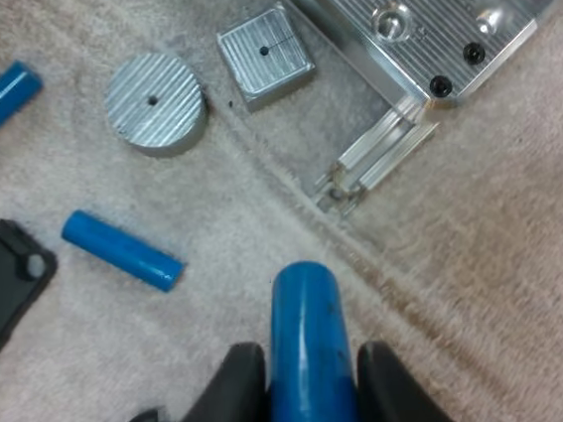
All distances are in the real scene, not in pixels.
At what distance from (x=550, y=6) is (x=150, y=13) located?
210 mm

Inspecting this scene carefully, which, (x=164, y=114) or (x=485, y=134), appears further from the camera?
(x=485, y=134)

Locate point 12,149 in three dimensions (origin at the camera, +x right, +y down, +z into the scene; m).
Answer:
(-0.149, -0.034, 0.338)

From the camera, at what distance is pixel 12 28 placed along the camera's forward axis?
34.4 cm

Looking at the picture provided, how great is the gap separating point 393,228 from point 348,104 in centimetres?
7.4

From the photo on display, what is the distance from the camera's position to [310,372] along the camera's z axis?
0.098m

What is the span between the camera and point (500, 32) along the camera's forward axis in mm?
287

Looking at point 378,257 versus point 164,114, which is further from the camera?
point 378,257

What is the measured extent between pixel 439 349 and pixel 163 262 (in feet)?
0.513

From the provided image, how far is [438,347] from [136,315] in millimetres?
166

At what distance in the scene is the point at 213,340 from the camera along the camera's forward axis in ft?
1.084

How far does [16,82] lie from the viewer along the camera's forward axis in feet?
1.070

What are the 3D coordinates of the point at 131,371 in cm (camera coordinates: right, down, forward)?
(-8.1, 8.7, 32.9)

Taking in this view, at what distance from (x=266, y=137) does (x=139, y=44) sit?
0.293 ft

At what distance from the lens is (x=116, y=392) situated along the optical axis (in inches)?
12.90

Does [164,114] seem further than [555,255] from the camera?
No

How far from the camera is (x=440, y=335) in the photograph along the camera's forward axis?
33.1cm

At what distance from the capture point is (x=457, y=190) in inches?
13.33

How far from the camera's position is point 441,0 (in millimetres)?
288

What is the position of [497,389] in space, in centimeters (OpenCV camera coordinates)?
(11.7, 9.7, 32.9)
